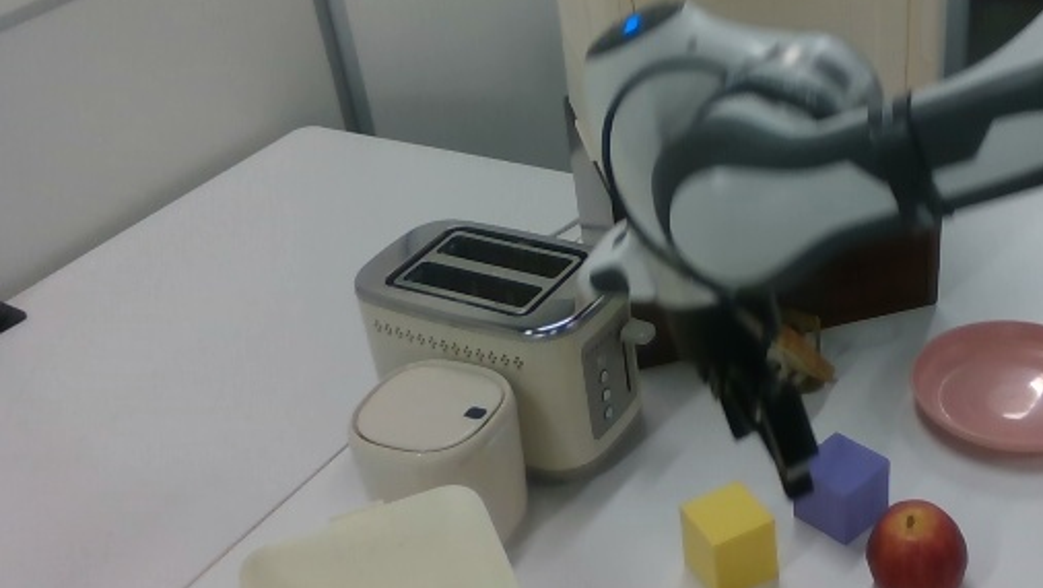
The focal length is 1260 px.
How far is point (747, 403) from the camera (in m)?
0.87
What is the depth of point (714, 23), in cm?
75.5
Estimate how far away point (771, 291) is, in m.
0.85
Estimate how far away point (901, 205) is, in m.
0.64
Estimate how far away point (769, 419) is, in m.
0.83
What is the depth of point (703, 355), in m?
0.85
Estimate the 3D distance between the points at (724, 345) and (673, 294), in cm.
5.2
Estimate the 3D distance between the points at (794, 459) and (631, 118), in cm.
25.6
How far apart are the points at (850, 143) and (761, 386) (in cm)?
25.6
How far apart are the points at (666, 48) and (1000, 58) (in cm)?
21.0
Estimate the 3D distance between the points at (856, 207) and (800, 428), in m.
0.23
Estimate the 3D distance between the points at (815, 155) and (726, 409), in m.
0.35
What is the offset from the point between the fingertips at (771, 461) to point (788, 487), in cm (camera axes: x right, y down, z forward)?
0.7, 1.2, -4.9
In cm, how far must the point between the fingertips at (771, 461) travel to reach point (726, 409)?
5.3
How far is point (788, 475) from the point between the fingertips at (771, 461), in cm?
5.9
